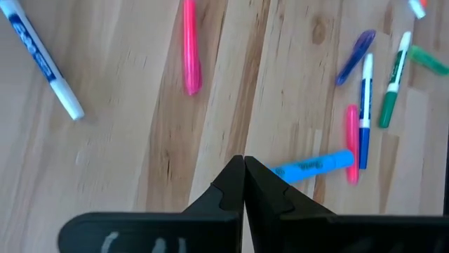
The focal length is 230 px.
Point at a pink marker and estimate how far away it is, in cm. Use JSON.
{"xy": [353, 109], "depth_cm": 26.0}
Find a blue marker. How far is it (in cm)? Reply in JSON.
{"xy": [367, 81], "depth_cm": 26.4}
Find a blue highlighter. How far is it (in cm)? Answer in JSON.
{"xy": [293, 172], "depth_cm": 21.8}
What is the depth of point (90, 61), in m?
0.175
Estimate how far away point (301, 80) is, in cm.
24.2
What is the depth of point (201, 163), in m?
0.201
